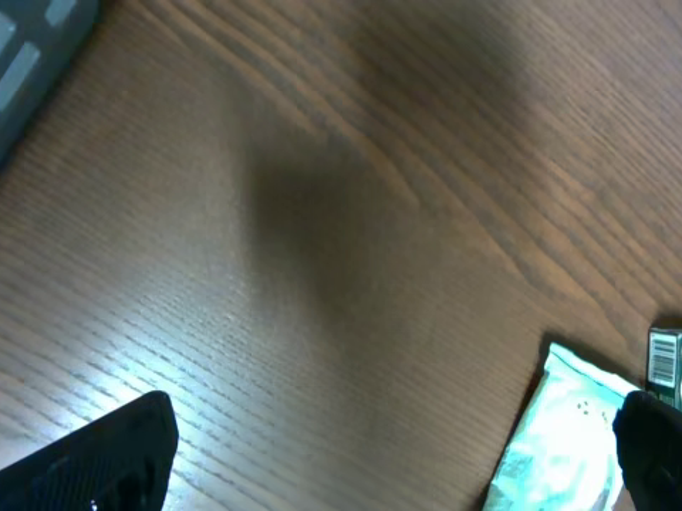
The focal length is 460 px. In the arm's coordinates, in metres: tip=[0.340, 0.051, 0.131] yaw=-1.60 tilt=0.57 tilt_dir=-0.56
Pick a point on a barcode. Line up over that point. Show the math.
Barcode: at (661, 368)
Spot straight below the gripper: (302, 330)
Offset right in the image ≈ 0.214 m
Offset up in the image ≈ -0.028 m
Image right, in the arm's axes = (cos(yaw), sin(yaw)) = (cos(-1.60), sin(-1.60)) = (-0.029, -1.000)
Image up, in the arm's axes = (-sin(yaw), cos(yaw)) = (1.000, -0.029)
Move = offset right × image right + offset up × image up = 0.214 × (-0.029, -1.000) + (-0.028) × (1.000, -0.029) = (-0.034, -0.213) m
New position = tip + move = (0.340, 0.051) + (-0.034, -0.213) = (0.306, -0.162) m
Distance to move = √((-0.034)² + (-0.213)²) = 0.216 m
Lined up already (within 0.02 m)? 0.216 ≥ 0.02, so no
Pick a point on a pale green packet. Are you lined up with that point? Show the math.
Pale green packet: at (560, 473)
Spot straight below the gripper: (302, 330)
Offset right in the image ≈ 0.130 m
Offset up in the image ≈ -0.075 m
Image right, in the arm's axes = (cos(yaw), sin(yaw)) = (cos(-1.60), sin(-1.60)) = (-0.029, -1.000)
Image up, in the arm's axes = (-sin(yaw), cos(yaw)) = (1.000, -0.029)
Move = offset right × image right + offset up × image up = 0.130 × (-0.029, -1.000) + (-0.075) × (1.000, -0.029) = (-0.079, -0.128) m
New position = tip + move = (0.340, 0.051) + (-0.079, -0.128) = (0.261, -0.077) m
Distance to move = √((-0.079)² + (-0.128)²) = 0.150 m
Lined up (within 0.02 m)? 0.150 ≥ 0.02, so no
